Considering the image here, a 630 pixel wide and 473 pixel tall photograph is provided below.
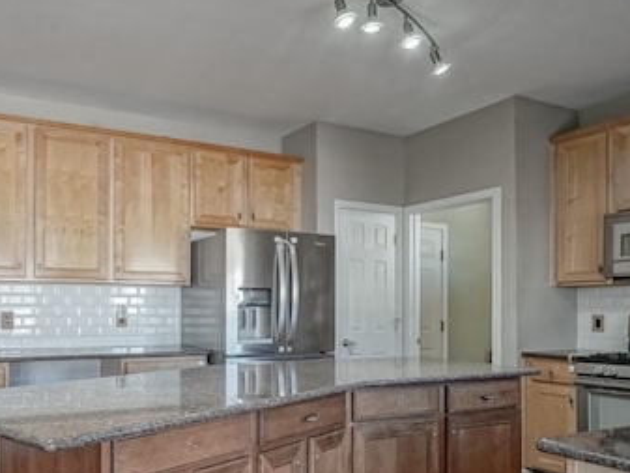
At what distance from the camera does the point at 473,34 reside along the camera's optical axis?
3.56 metres

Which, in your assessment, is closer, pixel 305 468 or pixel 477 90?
pixel 305 468

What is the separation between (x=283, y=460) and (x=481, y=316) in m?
4.31

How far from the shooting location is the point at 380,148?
5.34 meters

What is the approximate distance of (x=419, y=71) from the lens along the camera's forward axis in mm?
4074

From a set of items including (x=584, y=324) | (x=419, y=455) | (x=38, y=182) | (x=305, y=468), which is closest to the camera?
(x=305, y=468)

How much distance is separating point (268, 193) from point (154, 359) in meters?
1.66

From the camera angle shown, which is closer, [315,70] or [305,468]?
[305,468]

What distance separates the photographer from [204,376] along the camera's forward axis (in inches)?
98.2

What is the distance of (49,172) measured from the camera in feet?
12.9

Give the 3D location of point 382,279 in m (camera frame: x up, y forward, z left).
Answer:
(-0.37, 5.23, -0.54)

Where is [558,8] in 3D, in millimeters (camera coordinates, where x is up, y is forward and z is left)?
(1108, 3336, -1170)

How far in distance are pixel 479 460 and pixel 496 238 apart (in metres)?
1.99

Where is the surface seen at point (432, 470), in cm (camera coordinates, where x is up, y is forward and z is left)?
(-106, 276, -53)

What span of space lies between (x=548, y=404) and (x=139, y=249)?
298 cm

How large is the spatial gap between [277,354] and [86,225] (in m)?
1.62

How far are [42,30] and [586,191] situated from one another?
3610 mm

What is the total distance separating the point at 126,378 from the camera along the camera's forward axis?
2.39 meters

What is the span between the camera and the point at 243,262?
4.22 m

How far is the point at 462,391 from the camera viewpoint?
9.48ft

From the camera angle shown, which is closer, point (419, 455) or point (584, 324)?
point (419, 455)

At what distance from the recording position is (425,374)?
9.07ft

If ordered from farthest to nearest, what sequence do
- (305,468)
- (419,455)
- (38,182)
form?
(38,182), (419,455), (305,468)
